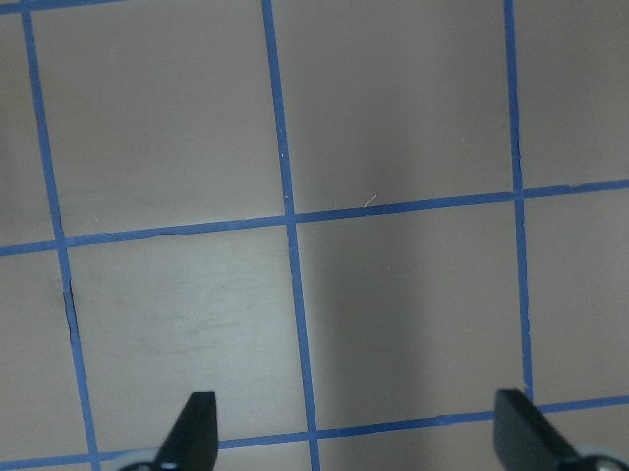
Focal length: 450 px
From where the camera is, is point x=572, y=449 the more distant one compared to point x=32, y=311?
nope
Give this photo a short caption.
Bare surface with blue grid lines
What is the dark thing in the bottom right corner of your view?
It looks like one of my gripper's fingers.
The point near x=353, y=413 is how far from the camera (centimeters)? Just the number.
49.8
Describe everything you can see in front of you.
I see a flat grey-beige surface divided into rectangles by dark blue lines, with no objects set out on it. Dark, blurry gripper fingers poke in at the bottom left and bottom right. The lines look a little wrinkled in places, as if they were tape.
